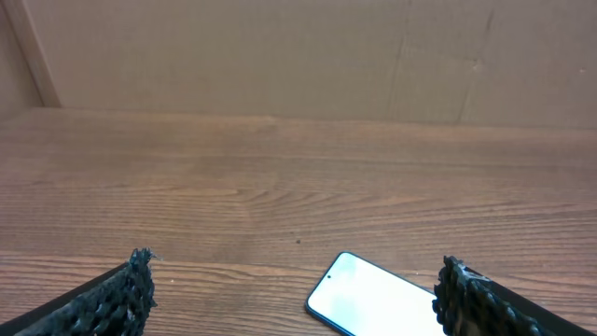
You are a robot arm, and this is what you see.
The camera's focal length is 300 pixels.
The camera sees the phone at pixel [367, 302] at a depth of 256 millimetres.
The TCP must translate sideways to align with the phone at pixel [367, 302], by 59 millimetres to the right.
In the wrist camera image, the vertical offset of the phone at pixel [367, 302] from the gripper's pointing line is 143 millimetres down.
